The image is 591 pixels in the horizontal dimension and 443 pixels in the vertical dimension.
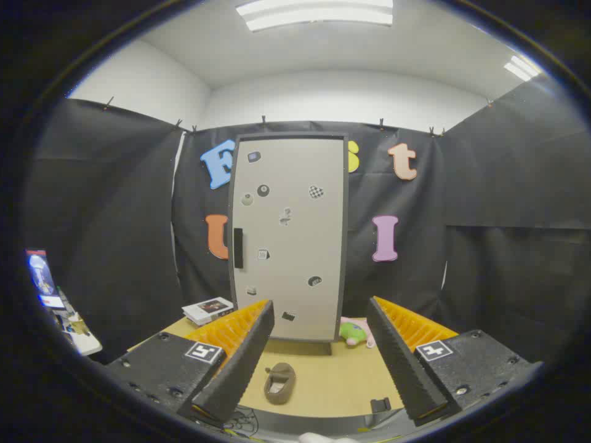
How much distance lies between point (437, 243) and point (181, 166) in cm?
173.5

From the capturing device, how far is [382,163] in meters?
0.980

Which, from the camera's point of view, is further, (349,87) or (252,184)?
(349,87)

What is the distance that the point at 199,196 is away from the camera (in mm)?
1154

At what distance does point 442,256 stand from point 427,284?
21.3 centimetres

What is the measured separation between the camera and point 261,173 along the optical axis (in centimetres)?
55.7

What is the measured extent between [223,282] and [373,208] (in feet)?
3.271

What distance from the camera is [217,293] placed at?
111.1cm

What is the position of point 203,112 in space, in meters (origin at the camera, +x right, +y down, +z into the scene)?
(-0.864, -1.125, 1.379)

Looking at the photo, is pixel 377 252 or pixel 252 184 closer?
pixel 252 184

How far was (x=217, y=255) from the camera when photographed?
44.20 inches

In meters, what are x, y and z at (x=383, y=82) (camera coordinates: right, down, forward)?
(0.668, -1.316, 1.084)

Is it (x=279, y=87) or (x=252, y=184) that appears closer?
(x=252, y=184)

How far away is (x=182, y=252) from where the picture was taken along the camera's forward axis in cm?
117.7

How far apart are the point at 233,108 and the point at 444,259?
196.7 centimetres

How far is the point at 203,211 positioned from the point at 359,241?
3.079 ft

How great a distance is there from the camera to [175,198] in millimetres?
1174

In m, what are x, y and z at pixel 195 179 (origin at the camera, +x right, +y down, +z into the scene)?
(-0.664, -0.311, 1.161)

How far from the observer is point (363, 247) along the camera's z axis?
0.992 m

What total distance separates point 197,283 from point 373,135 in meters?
1.546

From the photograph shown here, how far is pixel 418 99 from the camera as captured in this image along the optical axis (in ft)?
3.375
